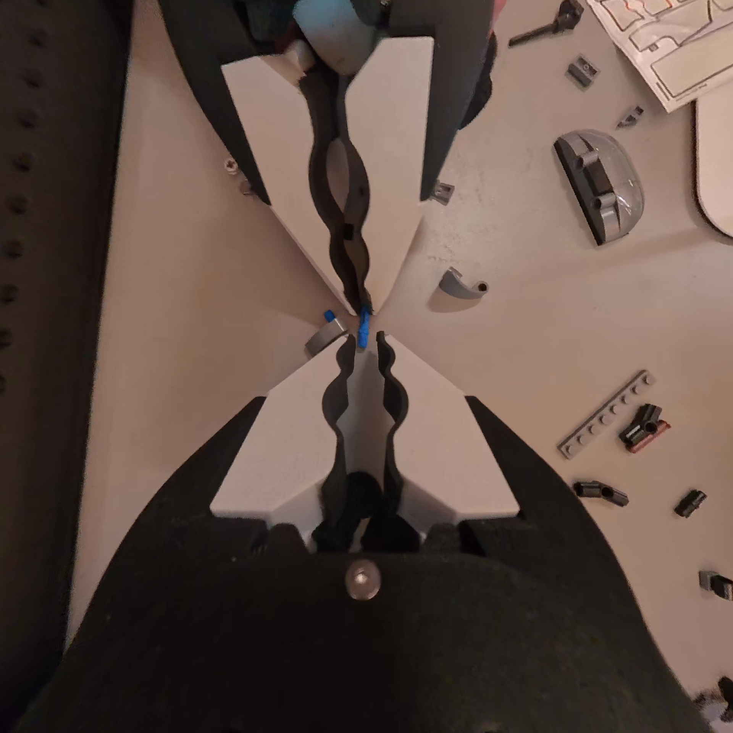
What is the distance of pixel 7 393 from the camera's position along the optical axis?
143mm

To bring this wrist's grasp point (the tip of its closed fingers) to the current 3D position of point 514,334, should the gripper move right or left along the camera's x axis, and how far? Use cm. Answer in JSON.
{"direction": "right", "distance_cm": 8.1}

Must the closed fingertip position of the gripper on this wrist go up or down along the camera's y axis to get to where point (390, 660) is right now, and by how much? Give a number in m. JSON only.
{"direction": "down", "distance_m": 0.054}

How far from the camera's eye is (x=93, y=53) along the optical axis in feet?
0.530

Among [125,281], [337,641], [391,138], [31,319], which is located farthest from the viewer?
[125,281]

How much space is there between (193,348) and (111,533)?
0.104m

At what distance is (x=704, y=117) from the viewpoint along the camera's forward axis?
0.174 m

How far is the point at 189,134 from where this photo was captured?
17.4 cm

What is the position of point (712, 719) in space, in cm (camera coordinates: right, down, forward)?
(17.1, 17.4, 15.2)

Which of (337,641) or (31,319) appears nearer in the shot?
(337,641)

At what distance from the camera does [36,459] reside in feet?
0.477

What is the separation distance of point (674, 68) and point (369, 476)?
11.04 inches

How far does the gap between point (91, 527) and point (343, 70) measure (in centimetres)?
23.5

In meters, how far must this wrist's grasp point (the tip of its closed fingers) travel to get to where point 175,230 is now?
0.124

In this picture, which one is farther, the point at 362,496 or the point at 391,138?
the point at 362,496

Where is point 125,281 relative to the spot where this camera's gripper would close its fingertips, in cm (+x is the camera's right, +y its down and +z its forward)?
(-13.2, -3.2, 1.5)

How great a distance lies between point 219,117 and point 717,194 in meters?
0.255

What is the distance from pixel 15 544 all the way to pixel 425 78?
0.246 m

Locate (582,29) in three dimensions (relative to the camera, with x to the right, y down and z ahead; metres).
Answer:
(0.127, -0.198, 0.181)

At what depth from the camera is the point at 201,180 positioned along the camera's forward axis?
0.565 feet

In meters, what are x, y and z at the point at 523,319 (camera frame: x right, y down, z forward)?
(0.087, -0.026, 0.170)

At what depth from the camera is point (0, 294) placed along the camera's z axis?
14.6 cm

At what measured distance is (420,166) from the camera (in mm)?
102

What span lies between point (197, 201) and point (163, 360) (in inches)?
3.56

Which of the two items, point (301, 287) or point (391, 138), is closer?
point (391, 138)

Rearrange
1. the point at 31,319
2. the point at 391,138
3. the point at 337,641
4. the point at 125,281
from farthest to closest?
the point at 125,281, the point at 31,319, the point at 391,138, the point at 337,641

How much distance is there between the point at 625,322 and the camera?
0.170 meters
